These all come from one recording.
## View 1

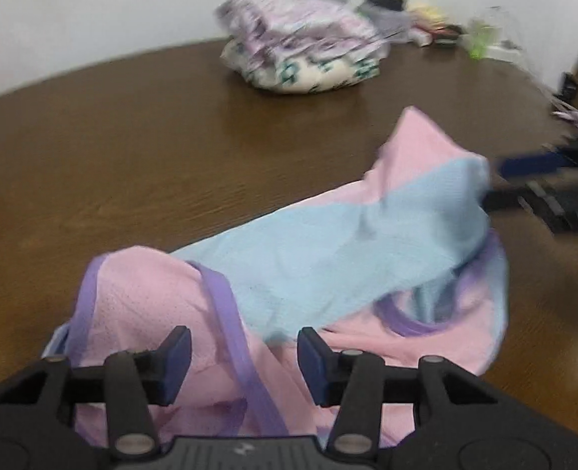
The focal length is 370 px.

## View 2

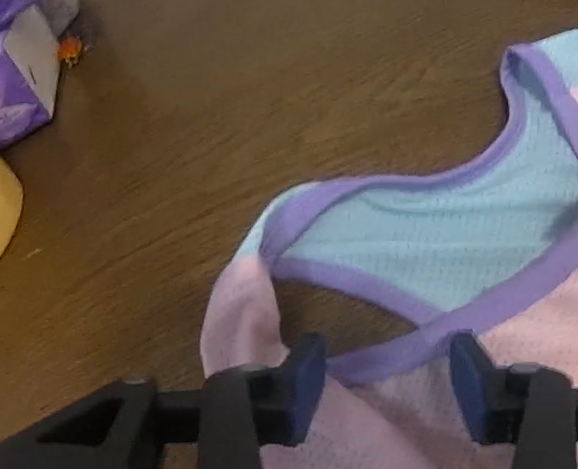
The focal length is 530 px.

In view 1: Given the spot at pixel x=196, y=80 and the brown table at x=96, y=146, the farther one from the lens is the spot at pixel x=196, y=80.
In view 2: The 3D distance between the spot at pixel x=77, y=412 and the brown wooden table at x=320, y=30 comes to 27 centimetres.
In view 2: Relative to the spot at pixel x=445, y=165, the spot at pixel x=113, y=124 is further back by 9 centimetres.
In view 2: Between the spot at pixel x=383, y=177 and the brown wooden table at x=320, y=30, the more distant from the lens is the brown wooden table at x=320, y=30.
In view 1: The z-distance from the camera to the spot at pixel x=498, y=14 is 84 centimetres.
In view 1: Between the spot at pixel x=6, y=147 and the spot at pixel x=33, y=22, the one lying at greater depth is the spot at pixel x=33, y=22.
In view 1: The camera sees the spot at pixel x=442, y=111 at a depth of 45 centimetres.
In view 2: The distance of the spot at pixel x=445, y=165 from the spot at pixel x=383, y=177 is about 3 centimetres.
